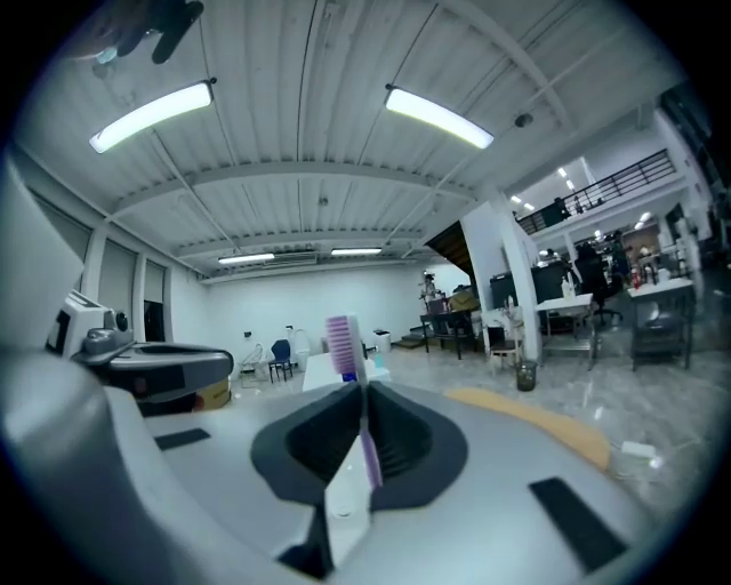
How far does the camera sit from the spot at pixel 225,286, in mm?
3963 mm
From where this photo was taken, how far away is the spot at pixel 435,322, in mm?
3869 mm
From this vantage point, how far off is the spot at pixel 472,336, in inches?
117.1 in
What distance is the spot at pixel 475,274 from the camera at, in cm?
298.7 cm
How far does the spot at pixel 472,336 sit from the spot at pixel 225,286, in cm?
607.9 cm
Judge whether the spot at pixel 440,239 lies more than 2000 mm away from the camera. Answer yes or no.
yes
